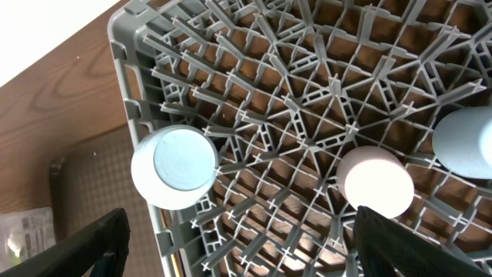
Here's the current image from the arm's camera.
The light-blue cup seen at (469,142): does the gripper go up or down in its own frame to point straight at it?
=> In the end effector's frame, pointing straight at the light-blue cup seen at (469,142) requires the gripper to move down.
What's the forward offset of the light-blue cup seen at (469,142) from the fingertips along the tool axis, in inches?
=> Only counting the approach direction, the light-blue cup seen at (469,142) is forward of the fingertip plane by 4.8 inches.
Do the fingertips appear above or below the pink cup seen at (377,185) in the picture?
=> The fingertips appear below the pink cup seen at (377,185) in the picture.
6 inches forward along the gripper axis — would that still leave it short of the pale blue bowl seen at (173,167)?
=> yes
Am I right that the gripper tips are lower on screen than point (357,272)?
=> No.
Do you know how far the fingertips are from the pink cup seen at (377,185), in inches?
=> The separation between the fingertips and the pink cup seen at (377,185) measures 7.1 inches.
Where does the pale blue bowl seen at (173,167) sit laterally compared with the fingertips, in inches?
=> Taken left-right from the claw, the pale blue bowl seen at (173,167) is located 3.5 inches left.
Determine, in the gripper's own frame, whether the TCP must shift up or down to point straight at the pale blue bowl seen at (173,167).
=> For pointing at the pale blue bowl seen at (173,167), the required vertical shift in the tool frame is down.
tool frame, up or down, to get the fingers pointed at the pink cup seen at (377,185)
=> In the end effector's frame, the vertical direction toward the pink cup seen at (377,185) is down.
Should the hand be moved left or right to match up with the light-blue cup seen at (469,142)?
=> In the photo, the light-blue cup seen at (469,142) is found to the right of the gripper.
